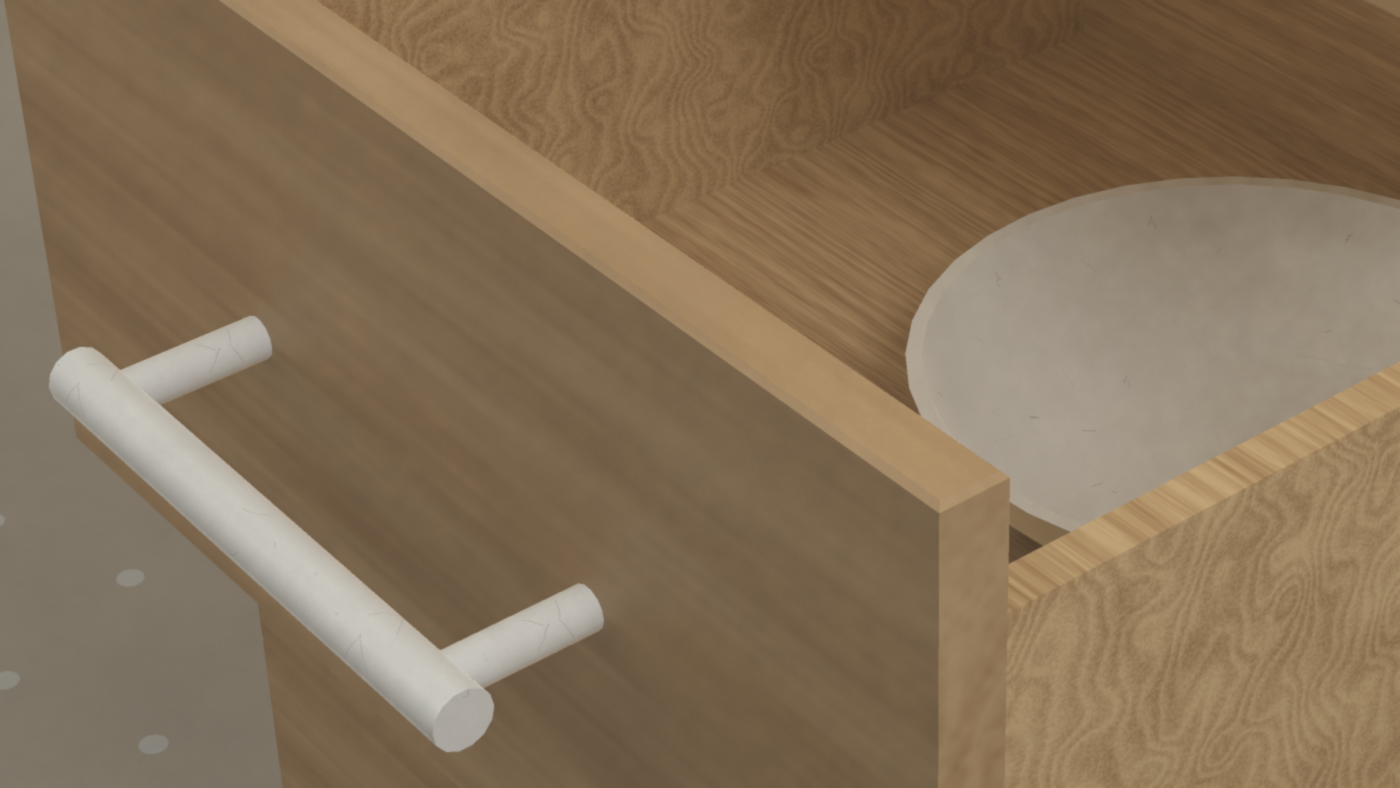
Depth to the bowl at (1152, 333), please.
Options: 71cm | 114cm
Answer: 71cm
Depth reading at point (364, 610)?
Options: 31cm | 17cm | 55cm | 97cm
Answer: 55cm
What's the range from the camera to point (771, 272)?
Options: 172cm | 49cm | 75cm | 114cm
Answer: 75cm
